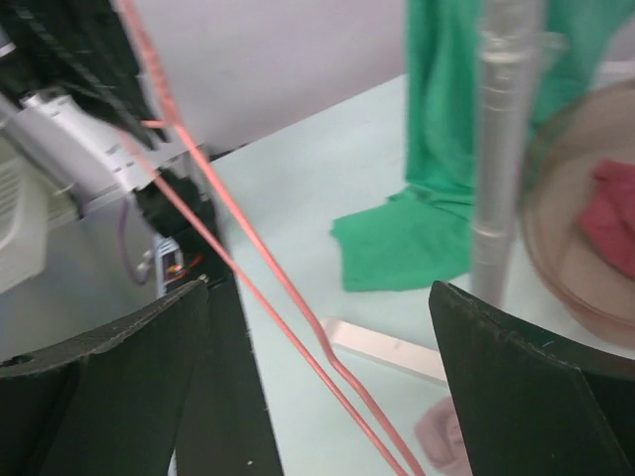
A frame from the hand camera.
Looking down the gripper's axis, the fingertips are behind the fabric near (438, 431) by 0.4 inches.
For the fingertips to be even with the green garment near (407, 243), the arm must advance 9.3 inches.
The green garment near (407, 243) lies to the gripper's right.
